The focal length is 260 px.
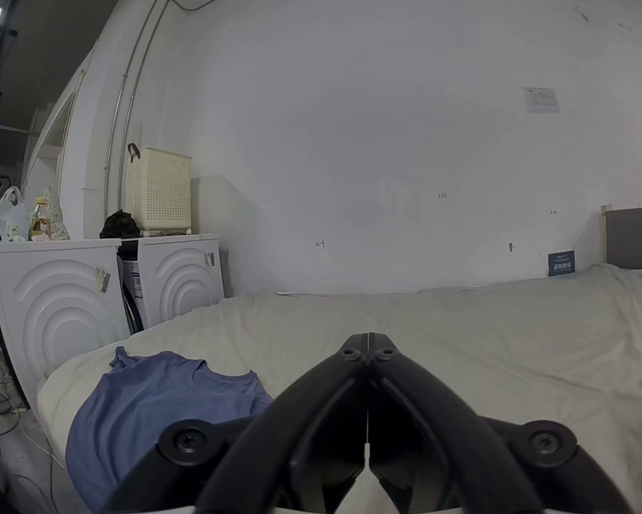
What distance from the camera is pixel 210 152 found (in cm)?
158.8

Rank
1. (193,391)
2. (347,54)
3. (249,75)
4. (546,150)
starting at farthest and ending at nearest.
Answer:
(249,75) > (347,54) > (546,150) > (193,391)

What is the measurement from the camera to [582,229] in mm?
854

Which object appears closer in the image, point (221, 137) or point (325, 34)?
point (325, 34)

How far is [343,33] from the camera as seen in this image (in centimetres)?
118.0

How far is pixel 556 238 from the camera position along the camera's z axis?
92.5 cm

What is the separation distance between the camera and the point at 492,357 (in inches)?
18.08

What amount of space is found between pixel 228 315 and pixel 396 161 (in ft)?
3.440

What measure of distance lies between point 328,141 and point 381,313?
93.6cm

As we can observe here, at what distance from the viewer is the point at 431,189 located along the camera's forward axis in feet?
3.724

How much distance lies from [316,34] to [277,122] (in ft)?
2.197

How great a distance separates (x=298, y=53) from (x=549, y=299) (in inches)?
74.19

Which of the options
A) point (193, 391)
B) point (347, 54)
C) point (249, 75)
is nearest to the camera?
point (193, 391)

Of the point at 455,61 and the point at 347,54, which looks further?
the point at 347,54

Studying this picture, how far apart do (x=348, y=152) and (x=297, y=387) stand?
1.325 m

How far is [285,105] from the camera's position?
4.458ft

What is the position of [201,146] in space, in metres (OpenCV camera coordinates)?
(-0.883, -0.748, 1.617)

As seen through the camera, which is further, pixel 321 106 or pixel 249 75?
pixel 249 75

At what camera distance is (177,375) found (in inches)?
20.85

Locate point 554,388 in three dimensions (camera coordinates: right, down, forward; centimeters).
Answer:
(39.4, 26.0, 28.9)

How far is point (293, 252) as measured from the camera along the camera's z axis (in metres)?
1.424

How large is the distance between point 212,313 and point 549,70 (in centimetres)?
217.5

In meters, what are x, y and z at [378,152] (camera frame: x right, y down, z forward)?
(0.285, -0.528, 1.203)
